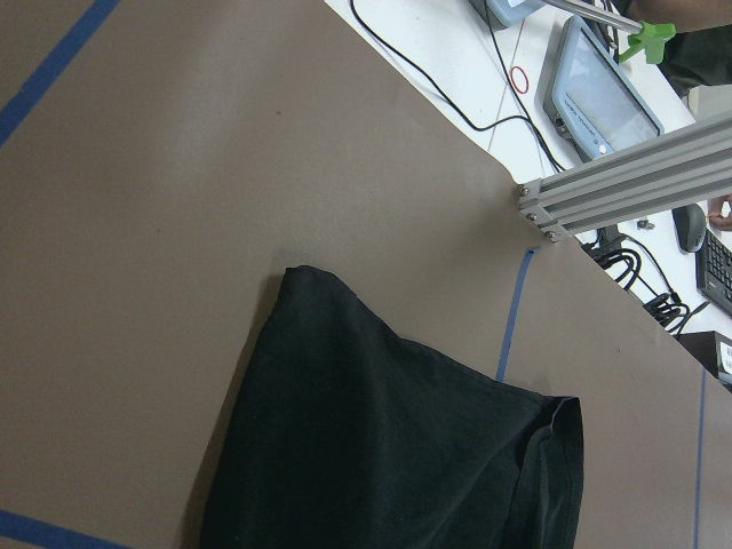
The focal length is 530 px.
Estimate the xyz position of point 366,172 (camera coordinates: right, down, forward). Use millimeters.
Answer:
(0, -83, 417)

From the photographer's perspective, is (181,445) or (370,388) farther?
(370,388)

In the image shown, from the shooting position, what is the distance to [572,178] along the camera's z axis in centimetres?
48.9

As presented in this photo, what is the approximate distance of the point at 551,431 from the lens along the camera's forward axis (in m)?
0.490

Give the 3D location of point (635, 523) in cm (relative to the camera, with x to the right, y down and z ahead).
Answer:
(28.7, 26.2, 56.5)

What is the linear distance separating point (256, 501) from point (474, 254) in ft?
0.912

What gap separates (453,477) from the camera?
1.339 feet

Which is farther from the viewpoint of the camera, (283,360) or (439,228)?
(439,228)

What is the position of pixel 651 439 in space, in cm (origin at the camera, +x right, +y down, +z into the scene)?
(33.2, 18.9, 61.8)

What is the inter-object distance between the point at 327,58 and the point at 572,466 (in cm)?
41.4

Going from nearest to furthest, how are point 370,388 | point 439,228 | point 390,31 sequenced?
point 370,388 → point 439,228 → point 390,31

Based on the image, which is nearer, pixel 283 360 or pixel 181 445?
pixel 181 445

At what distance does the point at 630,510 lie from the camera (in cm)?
56.5

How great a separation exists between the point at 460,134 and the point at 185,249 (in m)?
0.289

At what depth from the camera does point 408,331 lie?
0.416m

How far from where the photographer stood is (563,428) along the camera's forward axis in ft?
1.621

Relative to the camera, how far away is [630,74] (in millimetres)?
1036

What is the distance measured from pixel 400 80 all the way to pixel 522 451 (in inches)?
13.39

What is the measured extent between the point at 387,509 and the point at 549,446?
0.198 m

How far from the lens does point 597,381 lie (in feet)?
1.869

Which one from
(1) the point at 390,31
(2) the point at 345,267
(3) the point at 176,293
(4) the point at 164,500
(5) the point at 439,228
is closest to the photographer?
(4) the point at 164,500

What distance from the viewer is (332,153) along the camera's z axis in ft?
1.306

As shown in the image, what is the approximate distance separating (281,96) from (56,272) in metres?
0.192
